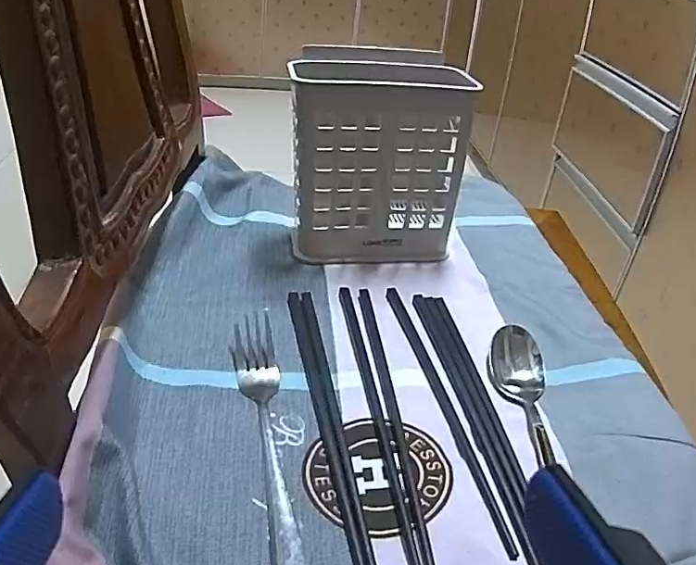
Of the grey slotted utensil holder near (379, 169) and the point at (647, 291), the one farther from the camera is the point at (647, 291).
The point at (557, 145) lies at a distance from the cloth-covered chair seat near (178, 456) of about 120.6 cm.
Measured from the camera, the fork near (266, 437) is 31.7 cm away.
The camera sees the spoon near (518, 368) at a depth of 37.2 cm.
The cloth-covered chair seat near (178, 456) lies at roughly 29.6 cm from the camera.
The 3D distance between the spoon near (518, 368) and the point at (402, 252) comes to 15.8 cm.
